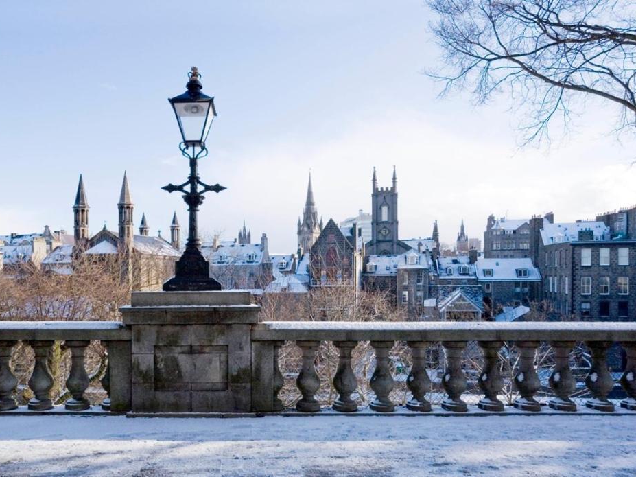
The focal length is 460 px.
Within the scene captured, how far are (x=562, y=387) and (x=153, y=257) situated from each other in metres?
39.1

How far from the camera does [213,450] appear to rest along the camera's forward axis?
3213 millimetres

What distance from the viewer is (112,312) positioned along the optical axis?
80.7ft

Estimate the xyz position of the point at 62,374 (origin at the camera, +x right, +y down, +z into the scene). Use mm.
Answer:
(-10495, 5591, 18629)

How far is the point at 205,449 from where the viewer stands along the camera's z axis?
323cm

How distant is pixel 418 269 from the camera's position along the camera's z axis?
52.0 m

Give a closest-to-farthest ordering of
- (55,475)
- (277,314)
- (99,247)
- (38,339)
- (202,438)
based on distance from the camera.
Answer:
(55,475) < (202,438) < (38,339) < (277,314) < (99,247)

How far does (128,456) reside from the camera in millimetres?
3100

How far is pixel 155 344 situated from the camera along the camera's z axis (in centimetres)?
403

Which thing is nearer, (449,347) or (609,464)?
(609,464)

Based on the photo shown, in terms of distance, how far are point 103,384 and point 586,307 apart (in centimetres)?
4815

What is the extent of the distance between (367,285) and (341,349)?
4557 cm

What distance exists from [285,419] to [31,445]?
6.28 ft

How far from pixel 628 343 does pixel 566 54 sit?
5429 mm

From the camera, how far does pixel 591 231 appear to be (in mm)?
45816

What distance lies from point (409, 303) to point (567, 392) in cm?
4784

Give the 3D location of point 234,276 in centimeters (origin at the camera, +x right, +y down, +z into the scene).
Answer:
(-966, 437, 5262)

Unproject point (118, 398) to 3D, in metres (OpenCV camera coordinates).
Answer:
(-1.77, 1.42, 4.03)

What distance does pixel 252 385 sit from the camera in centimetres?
406

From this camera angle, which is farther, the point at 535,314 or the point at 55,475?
the point at 535,314

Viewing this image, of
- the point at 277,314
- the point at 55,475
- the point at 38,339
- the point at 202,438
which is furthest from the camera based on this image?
the point at 277,314

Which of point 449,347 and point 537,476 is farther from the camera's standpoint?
point 449,347

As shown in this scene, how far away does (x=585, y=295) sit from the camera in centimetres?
4390
